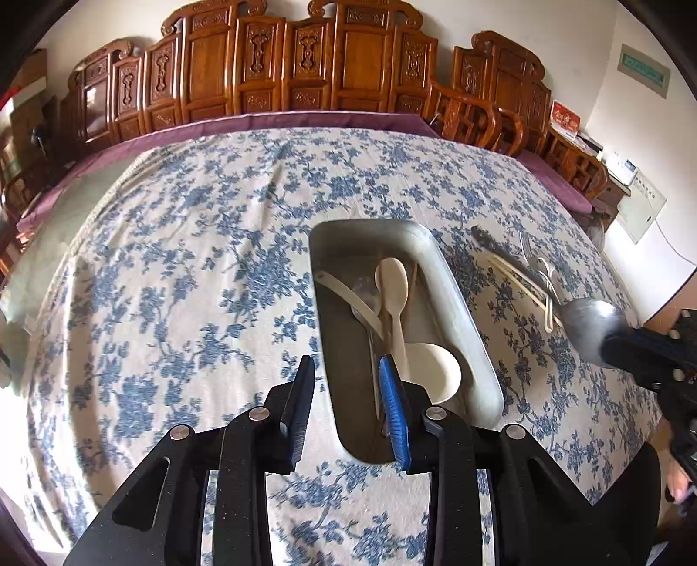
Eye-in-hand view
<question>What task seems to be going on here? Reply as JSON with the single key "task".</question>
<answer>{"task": "moving utensils between the table and the metal tray"}</answer>
<question>When you look at this picture and think about how far things are from the camera, which would you say is nearer, point x=168, y=182 or the grey metal tray seen at x=453, y=305?</question>
<answer>grey metal tray seen at x=453, y=305</answer>
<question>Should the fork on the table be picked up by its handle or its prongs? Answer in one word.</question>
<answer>Handle</answer>
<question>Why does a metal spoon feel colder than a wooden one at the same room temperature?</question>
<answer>Metal conducts heat away from your hand faster than wood does.</answer>
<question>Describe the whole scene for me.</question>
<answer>A table with a blue and white floral cloth holds a grey metal tray with several spoons and other utensils in it, and more utensils lie to its right. Black gripper jaws reach in from the bottom, and another black gripper shows at the right edge. Behind the table are carved wooden seats with dark reddish-purple cushions.</answer>
<question>From this vantage point, how far off is point x=200, y=153? In centimetres, please. Just the number.</question>
<answer>43.9</answer>
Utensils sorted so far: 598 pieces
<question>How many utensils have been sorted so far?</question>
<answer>598 pieces</answer>
<question>So how far away from us is point x=161, y=407 in this picture? In centimetres, please. Just the number.</question>
<answer>17.6</answer>
